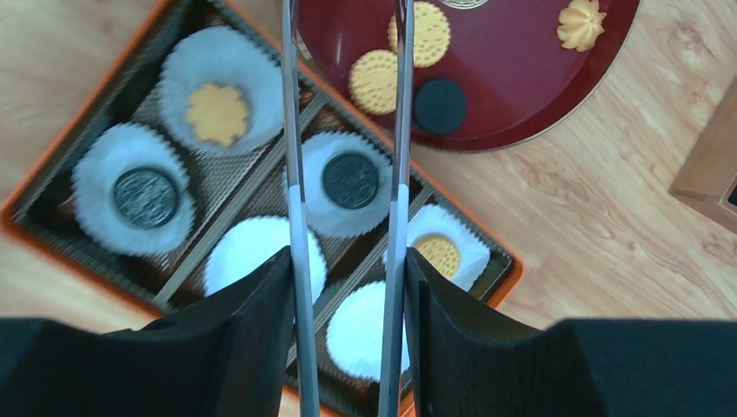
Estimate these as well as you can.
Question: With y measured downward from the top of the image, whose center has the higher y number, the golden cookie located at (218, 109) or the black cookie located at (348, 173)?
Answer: The black cookie.

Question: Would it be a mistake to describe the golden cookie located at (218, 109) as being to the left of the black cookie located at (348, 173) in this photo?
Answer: No.

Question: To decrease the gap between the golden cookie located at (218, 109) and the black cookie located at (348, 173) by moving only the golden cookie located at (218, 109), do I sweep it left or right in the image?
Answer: Right.

